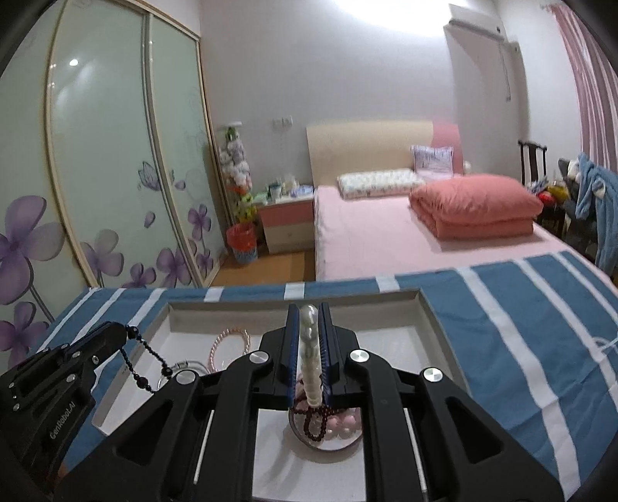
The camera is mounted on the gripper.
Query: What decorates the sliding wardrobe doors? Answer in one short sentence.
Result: The doors are decorated with purple flowers and a butterfly.
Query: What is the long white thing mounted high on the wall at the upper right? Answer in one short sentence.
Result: It is an air conditioner.
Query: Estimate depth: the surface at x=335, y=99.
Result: 1768mm
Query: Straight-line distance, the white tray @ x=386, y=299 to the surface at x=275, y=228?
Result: 1753mm
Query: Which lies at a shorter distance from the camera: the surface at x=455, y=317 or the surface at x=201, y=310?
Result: the surface at x=455, y=317
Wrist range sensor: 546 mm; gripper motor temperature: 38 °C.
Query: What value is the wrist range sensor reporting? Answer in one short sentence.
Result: The wrist range sensor is reporting 546 mm.
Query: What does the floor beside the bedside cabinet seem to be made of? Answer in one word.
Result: Wood
